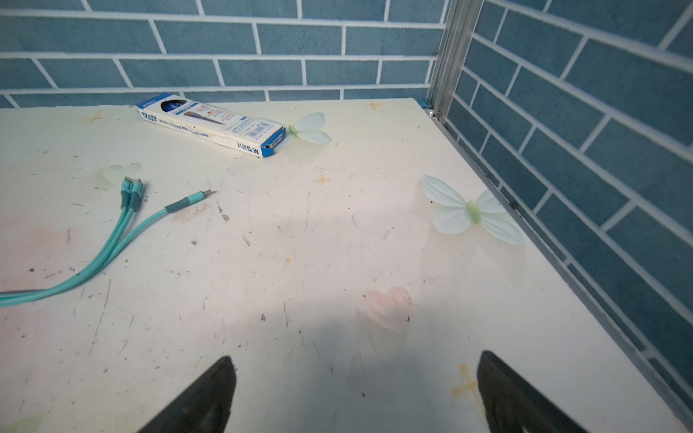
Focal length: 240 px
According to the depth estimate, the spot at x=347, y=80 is 410 millimeters from the camera.
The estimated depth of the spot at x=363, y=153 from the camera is 305 millimeters.
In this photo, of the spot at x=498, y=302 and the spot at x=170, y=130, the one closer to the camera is the spot at x=498, y=302.
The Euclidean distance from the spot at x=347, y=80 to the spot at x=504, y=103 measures 239 millimeters.
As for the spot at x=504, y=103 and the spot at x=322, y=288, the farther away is the spot at x=504, y=103.
